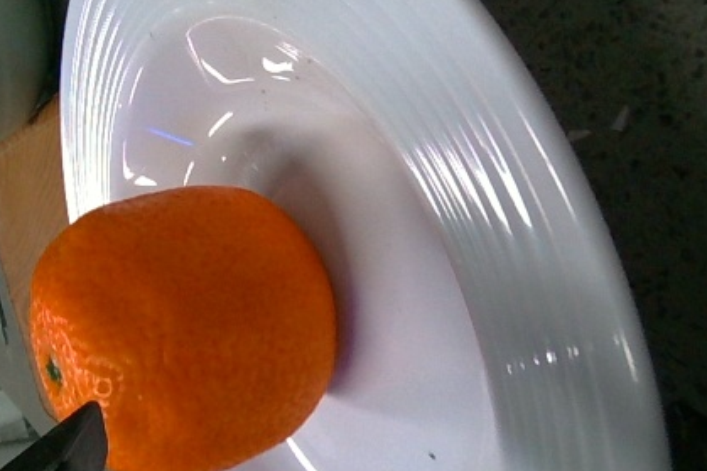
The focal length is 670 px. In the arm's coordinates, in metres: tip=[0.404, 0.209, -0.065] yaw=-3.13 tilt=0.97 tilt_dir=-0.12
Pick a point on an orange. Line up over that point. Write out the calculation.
Orange: at (183, 303)
Spot straight below the gripper: (429, 392)
Gap right in the picture ≈ -0.056 m
Gap up in the picture ≈ -0.004 m
Picture right, in the arm's axes = (cos(yaw), sin(yaw)) = (cos(-3.13), sin(-3.13)) = (-1.000, -0.012)
Picture up, in the arm's axes = (-sin(yaw), cos(yaw)) = (0.012, -1.000)
Move = gap right · picture right + gap up · picture up = -0.056 · (-1.000, -0.012) + (-0.004) · (0.012, -1.000) = (0.056, 0.005) m
Target = tip + move = (0.404, 0.209) + (0.056, 0.005) = (0.460, 0.214) m
Length of the move = √(0.056² + 0.005²) = 0.056 m
Lined up to begin with (within 0.02 m)? 0.056 ≥ 0.02, so no
